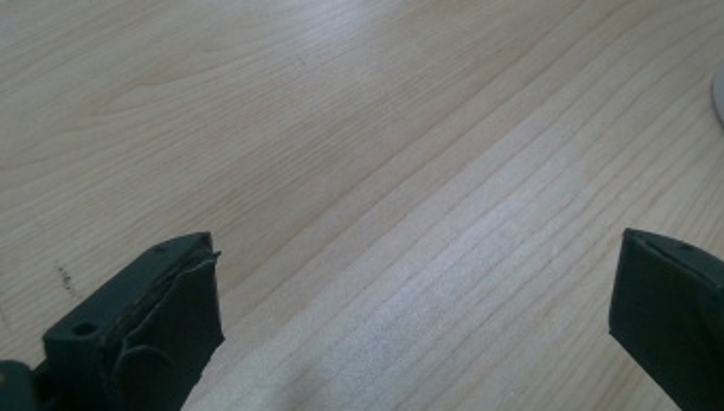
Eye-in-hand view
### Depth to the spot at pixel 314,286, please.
14.9 cm

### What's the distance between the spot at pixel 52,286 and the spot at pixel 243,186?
7.2 cm

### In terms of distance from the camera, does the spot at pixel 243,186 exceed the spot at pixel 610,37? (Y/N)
N

